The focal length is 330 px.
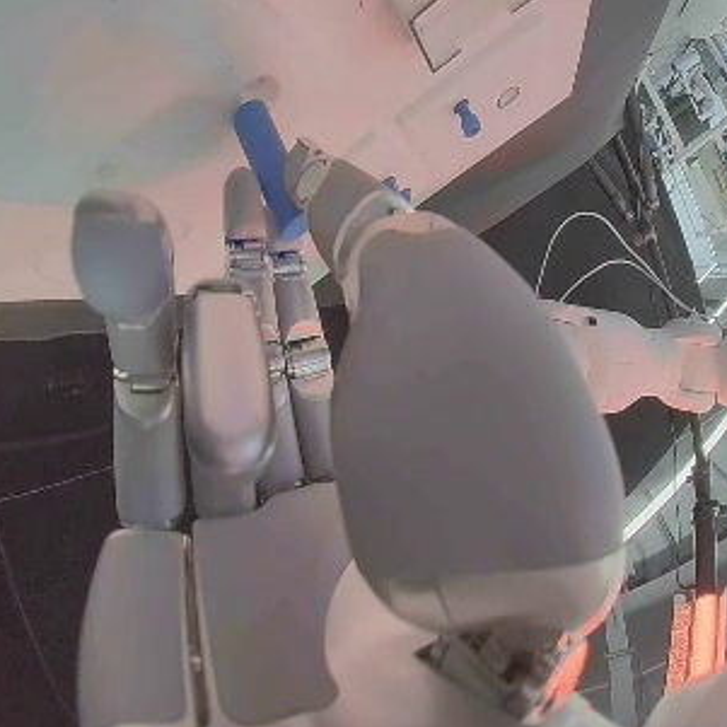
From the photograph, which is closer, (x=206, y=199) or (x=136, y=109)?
(x=136, y=109)

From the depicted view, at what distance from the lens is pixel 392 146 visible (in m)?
0.211

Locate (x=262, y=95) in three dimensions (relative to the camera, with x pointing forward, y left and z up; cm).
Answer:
(12.6, 4.9, 9.9)

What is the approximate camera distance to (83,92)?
0.249 feet

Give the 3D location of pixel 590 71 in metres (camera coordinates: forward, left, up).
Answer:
(0.222, -0.235, 0.224)

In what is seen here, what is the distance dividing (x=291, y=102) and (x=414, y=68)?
0.073m

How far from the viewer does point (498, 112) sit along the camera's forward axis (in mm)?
225

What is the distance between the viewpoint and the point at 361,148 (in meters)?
0.199

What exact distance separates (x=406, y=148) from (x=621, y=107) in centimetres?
47.5

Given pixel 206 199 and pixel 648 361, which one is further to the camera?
pixel 648 361

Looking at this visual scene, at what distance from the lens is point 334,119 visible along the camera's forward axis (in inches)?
6.45

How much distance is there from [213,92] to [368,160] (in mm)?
128

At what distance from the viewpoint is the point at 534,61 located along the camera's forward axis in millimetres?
179

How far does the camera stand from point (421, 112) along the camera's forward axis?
0.188m

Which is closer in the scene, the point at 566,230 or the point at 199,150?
the point at 199,150

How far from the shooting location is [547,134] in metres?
0.322

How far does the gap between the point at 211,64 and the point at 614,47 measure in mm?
359
